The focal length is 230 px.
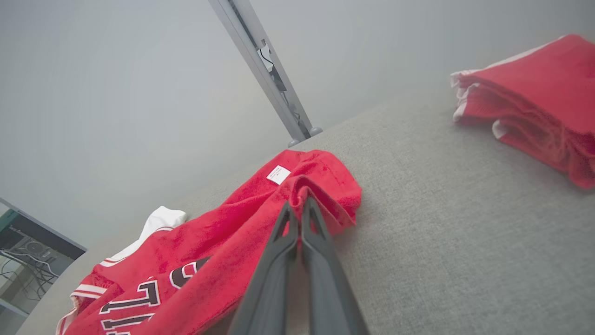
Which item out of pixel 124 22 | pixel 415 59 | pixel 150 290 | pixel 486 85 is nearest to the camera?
pixel 486 85

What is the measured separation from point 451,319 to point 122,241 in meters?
0.529

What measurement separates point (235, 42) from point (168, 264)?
0.487 meters

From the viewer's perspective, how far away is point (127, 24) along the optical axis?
490 mm

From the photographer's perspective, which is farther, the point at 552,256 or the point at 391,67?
the point at 391,67

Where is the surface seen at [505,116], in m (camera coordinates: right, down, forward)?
(0.168, -0.041, 0.179)

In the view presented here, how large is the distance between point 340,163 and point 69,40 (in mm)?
672

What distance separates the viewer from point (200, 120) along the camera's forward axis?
0.627 m

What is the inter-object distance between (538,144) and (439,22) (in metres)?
0.509

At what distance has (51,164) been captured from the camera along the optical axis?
660 mm

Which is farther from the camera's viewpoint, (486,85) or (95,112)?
(95,112)

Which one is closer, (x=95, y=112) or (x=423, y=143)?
(x=423, y=143)

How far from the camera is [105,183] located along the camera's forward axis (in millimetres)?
717

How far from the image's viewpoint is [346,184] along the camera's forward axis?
0.231 m

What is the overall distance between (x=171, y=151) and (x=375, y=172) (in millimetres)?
628

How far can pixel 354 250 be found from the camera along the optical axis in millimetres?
185

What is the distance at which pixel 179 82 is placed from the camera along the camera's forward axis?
568 mm

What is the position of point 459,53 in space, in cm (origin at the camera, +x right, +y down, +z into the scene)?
(41.2, -28.8, 56.6)

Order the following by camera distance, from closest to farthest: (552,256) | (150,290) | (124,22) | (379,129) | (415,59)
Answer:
(552,256)
(150,290)
(379,129)
(124,22)
(415,59)

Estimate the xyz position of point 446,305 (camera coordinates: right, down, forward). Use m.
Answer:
(0.089, 0.082, 0.133)

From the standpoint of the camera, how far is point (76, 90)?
554 millimetres

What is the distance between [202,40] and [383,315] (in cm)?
60.5

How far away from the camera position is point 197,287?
0.130 metres
